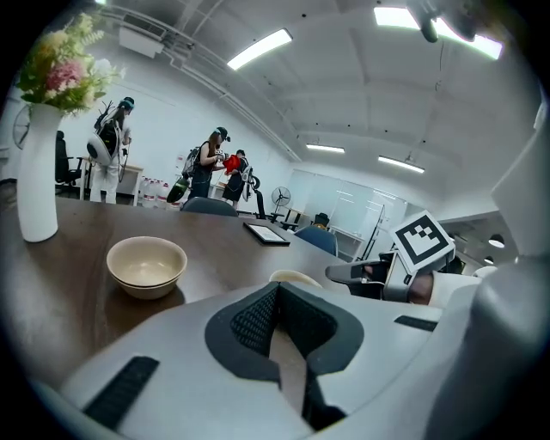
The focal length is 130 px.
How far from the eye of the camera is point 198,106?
2.03 metres

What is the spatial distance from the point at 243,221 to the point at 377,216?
4.26m

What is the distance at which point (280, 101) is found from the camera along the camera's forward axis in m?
2.91

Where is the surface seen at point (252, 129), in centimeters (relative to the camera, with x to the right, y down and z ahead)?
(-66.7, -256.7, 325.5)

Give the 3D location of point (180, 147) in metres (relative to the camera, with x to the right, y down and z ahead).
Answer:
(-1.966, -1.477, 2.120)

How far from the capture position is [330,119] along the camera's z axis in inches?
117.39

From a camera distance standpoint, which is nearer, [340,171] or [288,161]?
[340,171]

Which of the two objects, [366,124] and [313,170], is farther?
[313,170]

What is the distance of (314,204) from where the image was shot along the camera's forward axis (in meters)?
4.45

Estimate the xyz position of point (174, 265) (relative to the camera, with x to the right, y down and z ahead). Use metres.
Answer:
(-0.172, 0.078, 0.180)

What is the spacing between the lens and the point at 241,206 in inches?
157.07

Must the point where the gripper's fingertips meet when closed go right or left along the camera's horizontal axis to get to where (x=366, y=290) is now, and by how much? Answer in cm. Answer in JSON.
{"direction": "right", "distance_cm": 13.0}

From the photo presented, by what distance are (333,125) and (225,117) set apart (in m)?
3.05

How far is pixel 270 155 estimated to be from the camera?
412.3 centimetres

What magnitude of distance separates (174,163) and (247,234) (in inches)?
110.43

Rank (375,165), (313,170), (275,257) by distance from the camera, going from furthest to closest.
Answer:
(313,170) → (375,165) → (275,257)

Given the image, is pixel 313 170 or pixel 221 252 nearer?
pixel 221 252

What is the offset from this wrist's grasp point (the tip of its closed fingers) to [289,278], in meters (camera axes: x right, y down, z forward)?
(0.021, 0.073, 0.152)

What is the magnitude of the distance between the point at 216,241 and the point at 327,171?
4838 millimetres

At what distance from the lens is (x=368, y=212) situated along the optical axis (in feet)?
11.62

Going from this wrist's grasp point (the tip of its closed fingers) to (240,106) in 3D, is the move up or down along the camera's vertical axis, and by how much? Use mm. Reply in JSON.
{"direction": "up", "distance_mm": 2625}

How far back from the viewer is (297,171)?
499.3cm

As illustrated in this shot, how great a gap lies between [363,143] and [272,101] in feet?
9.72

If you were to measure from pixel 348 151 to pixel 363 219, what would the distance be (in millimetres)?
2486

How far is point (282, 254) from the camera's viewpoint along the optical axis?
453 mm

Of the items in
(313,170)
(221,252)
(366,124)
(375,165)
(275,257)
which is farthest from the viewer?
(313,170)

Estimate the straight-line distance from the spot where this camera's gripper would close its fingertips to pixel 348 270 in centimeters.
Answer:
12.6
